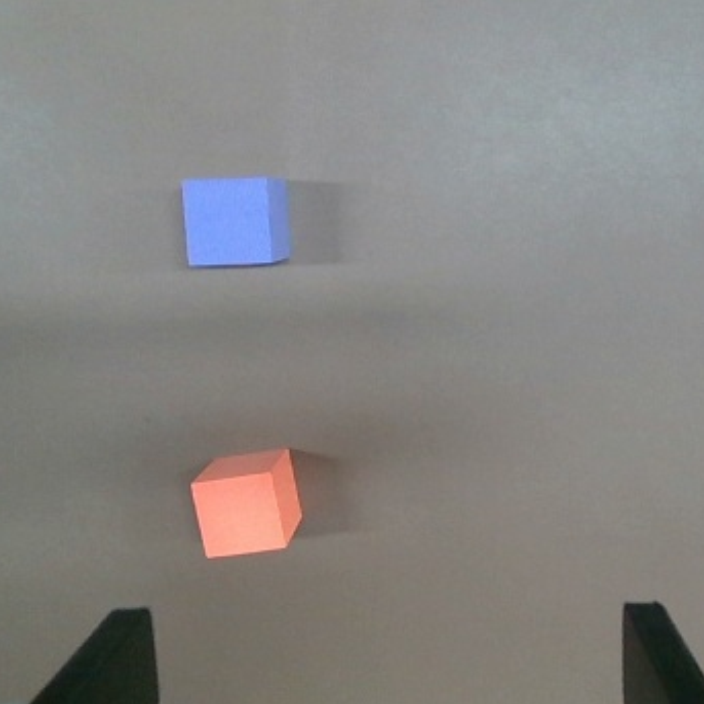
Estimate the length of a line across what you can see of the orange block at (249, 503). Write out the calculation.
True size: about 8.0 cm
Edge pixels: (195, 512), (298, 496)
Size in the image = sqrt((298 - 195)^2 + (512 - 496)^2) = 104 px
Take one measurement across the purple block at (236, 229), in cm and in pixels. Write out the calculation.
True size: about 6.0 cm
Edge pixels: (234, 179), (238, 265)
Size in the image = sqrt((238 - 234)^2 + (265 - 179)^2) = 86 px
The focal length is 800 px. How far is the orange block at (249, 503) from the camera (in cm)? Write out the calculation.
Distance = focal length * true size / size in the image = 800 * 8.0 / 104 = 61.5 cm
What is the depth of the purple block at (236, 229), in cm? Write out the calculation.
Distance = focal length * true size / size in the image = 800 * 6.0 / 86 = 55.8 cm
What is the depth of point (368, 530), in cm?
65.5
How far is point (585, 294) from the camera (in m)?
0.616
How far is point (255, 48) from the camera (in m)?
0.594
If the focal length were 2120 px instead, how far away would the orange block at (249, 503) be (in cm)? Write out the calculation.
Distance = focal length * true size / size in the image = 2120 * 8.0 / 104 = 163.1 cm
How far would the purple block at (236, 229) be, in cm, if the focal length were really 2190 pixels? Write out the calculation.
Distance = focal length * true size / size in the image = 2190 * 6.0 / 86 = 152.8 cm
